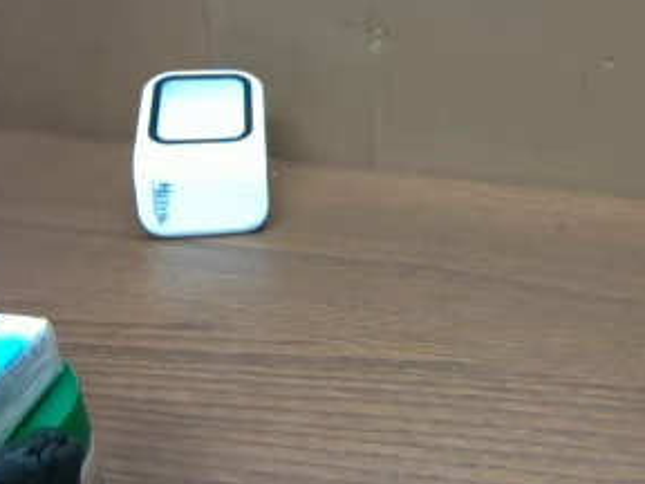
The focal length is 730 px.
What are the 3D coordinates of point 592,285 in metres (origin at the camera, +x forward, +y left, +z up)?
(0.466, -0.181, -0.030)

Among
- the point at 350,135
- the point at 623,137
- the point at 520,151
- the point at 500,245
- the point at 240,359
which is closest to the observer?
the point at 240,359

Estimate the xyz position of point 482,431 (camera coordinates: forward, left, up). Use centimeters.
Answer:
(35.7, -8.0, -9.4)

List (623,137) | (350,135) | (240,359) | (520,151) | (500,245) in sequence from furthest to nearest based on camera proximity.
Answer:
(350,135) → (520,151) → (623,137) → (500,245) → (240,359)

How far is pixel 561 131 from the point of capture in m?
0.578

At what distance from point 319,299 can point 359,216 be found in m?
0.120

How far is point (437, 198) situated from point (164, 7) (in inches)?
11.42

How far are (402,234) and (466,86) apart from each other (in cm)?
14.5

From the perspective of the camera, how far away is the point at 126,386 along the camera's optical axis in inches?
16.04

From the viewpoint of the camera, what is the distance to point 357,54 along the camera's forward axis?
0.610 metres

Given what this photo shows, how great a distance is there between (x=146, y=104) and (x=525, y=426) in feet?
1.203

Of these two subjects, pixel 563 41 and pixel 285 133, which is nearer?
pixel 563 41

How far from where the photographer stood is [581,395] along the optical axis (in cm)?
37.4

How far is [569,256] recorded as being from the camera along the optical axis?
501 millimetres

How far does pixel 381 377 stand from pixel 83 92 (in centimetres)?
46.5

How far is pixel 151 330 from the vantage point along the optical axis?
1.474 ft

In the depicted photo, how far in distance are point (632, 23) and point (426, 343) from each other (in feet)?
0.993

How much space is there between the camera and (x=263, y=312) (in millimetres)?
459

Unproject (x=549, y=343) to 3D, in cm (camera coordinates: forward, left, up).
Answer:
(41.3, -13.3, -6.0)

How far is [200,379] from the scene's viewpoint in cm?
40.7

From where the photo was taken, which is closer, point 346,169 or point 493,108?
point 493,108

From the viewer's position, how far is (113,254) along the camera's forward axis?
0.533 m

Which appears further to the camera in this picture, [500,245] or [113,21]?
[113,21]
